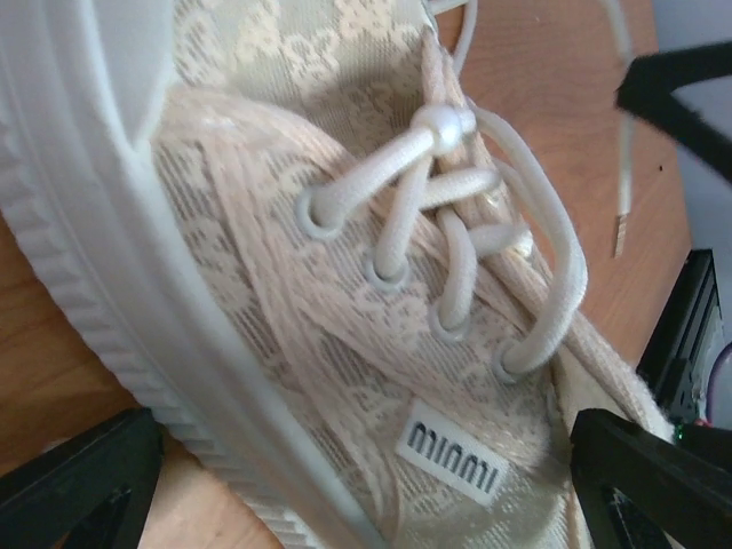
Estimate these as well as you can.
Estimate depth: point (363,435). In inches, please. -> 3
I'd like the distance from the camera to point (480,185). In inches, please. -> 4
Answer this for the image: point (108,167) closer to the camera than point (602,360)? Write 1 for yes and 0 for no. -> 1
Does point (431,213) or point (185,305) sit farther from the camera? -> point (431,213)
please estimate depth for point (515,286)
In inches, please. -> 4
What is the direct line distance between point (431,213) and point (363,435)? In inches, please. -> 2
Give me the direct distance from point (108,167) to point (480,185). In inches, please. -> 3
